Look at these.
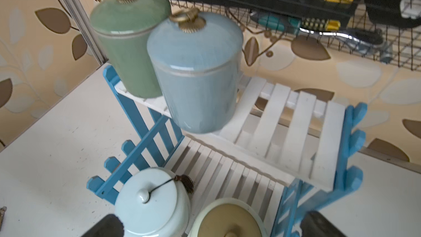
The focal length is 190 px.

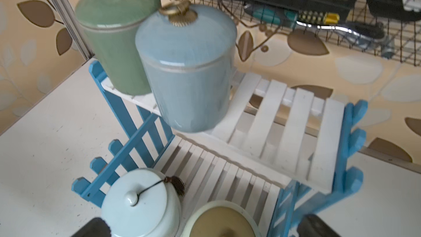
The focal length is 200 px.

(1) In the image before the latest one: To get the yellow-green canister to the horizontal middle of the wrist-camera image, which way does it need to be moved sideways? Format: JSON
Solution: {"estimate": "right"}
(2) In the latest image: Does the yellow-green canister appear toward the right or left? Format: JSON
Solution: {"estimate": "left"}
